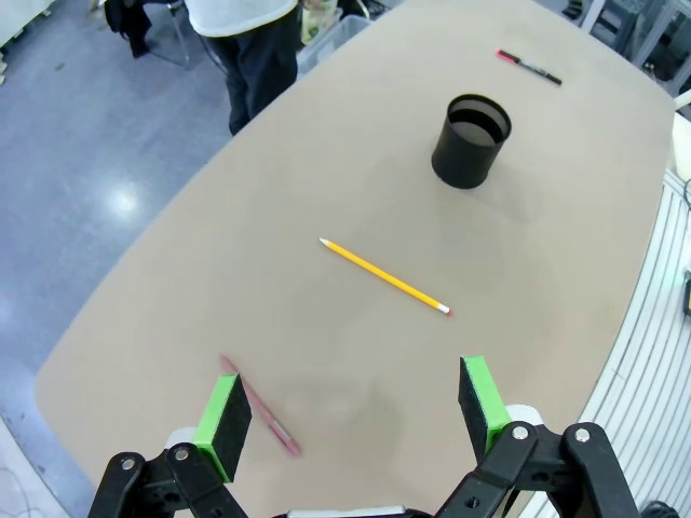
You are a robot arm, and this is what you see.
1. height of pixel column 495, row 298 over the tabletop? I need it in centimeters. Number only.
0.0
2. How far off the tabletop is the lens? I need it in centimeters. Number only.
45.3
